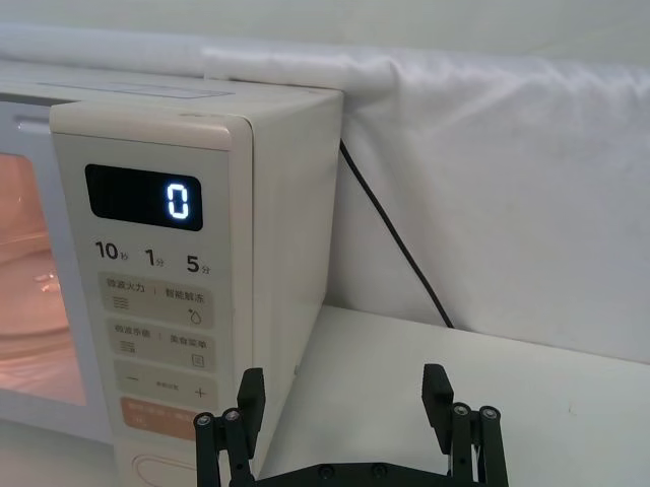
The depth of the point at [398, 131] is 41 cm.
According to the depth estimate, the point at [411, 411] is 36 cm from the camera.
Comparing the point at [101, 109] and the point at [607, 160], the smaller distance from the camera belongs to the point at [101, 109].
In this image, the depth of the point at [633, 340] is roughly 43 cm.
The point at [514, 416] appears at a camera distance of 36 cm.
